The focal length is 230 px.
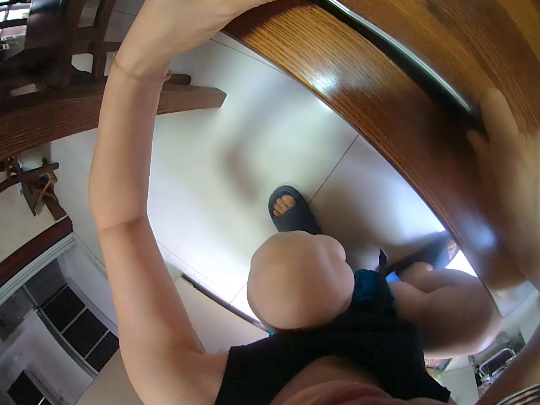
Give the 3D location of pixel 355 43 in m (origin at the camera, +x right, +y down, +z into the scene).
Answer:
(0.053, -0.100, 0.112)

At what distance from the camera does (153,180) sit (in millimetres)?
744

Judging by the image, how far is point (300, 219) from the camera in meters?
0.657

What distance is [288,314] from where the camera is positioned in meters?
0.229

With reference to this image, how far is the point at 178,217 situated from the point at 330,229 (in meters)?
0.522

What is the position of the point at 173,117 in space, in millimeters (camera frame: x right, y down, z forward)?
(-297, -259, 626)

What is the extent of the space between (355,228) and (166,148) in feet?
2.095

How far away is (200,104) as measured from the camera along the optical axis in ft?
1.931

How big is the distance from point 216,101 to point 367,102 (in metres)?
0.548

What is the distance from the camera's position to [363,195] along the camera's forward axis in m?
0.599

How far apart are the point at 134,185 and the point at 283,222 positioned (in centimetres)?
49.9

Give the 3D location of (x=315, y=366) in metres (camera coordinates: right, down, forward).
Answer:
(0.047, 0.179, 0.199)

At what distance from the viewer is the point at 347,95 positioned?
0.126 metres

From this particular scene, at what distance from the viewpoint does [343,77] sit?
0.123 metres

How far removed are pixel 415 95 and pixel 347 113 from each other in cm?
4.8

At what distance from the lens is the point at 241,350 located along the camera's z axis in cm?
24.0

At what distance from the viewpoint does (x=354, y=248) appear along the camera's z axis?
2.121 ft
